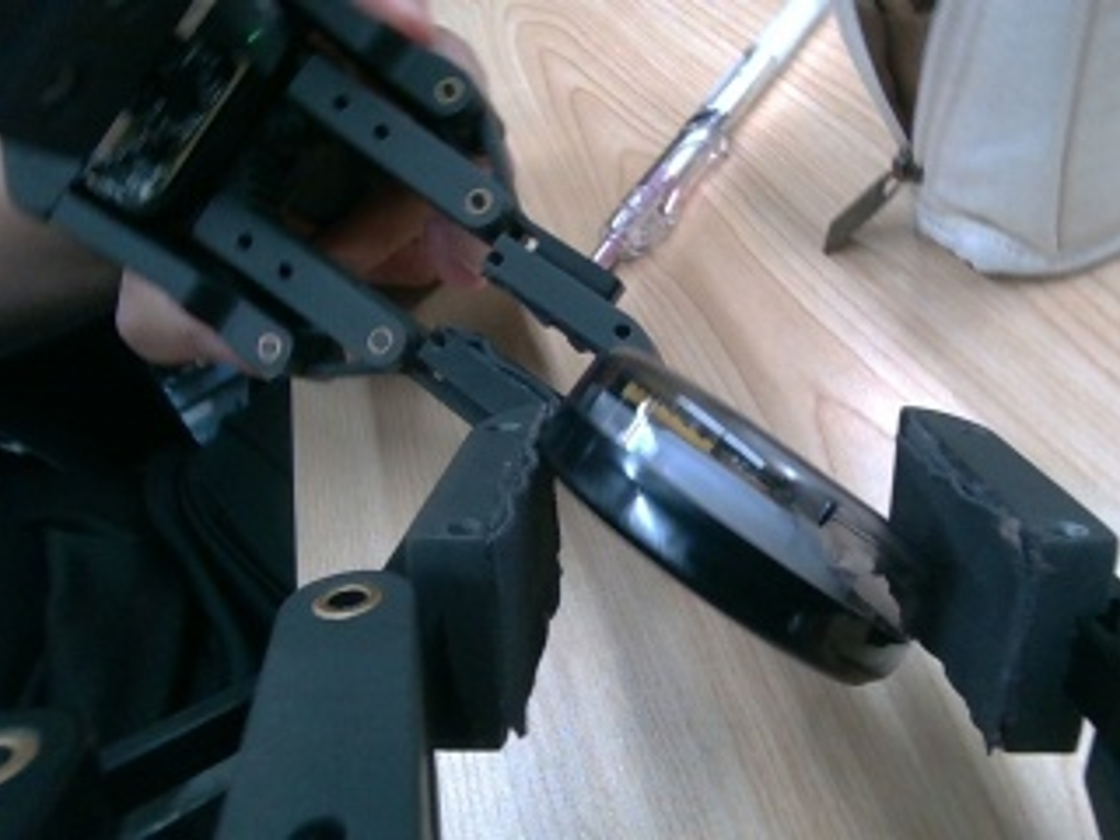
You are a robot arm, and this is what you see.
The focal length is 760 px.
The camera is thirteen centimetres above the table.
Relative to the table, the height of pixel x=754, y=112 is zero centimetres.
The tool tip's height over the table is four centimetres.
